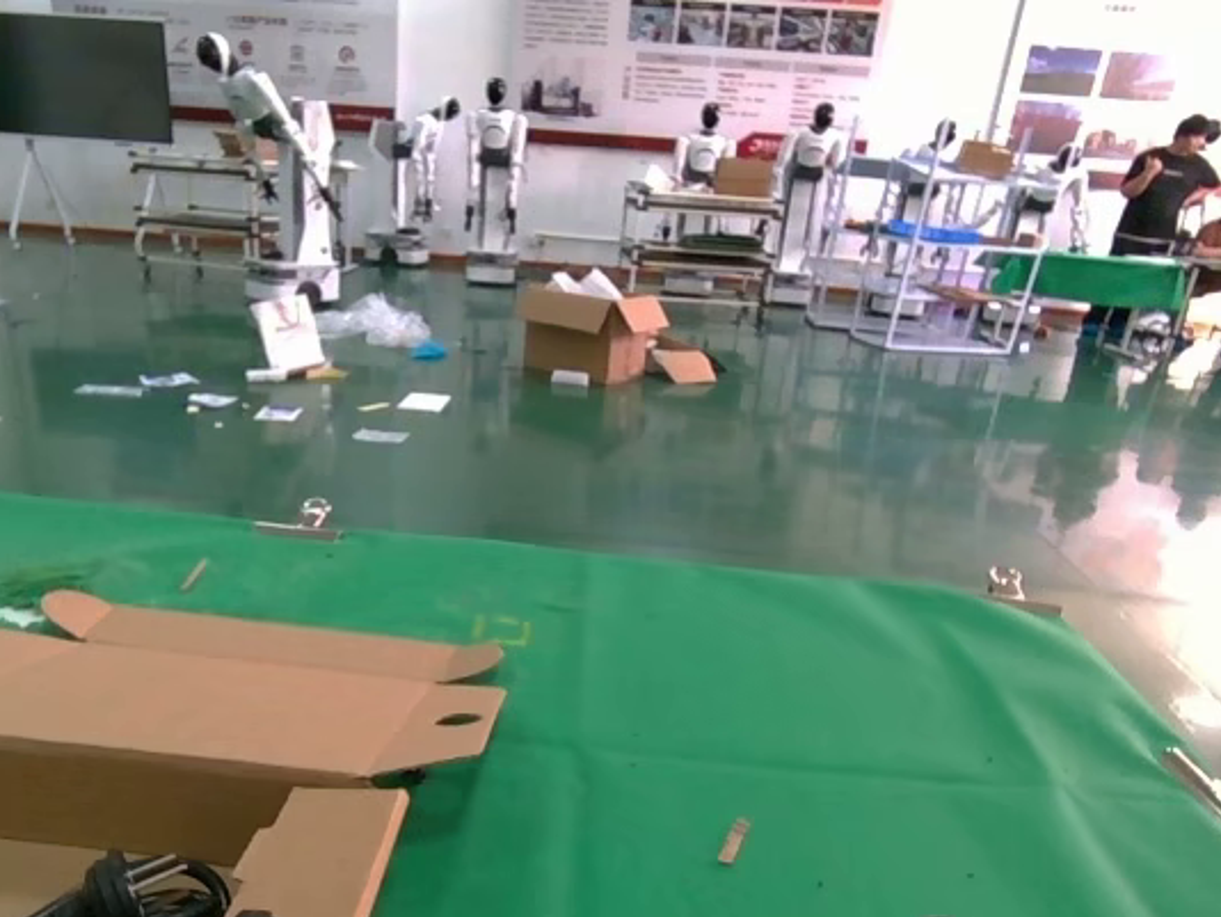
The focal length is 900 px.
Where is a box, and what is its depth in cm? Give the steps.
Location: (593, 337)
Endpoints: (526, 332), (647, 342)
Size in the image = sqrt((647 - 526)**2 + (342 - 332)**2) = 121 px
Physical size ~ 57.5 cm
Depth = focal length * physical size / size in the image = 900 * 57.5 / 121 = 427.7 cm
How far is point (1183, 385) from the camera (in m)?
4.966
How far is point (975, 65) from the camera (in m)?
5.281
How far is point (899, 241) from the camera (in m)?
5.303
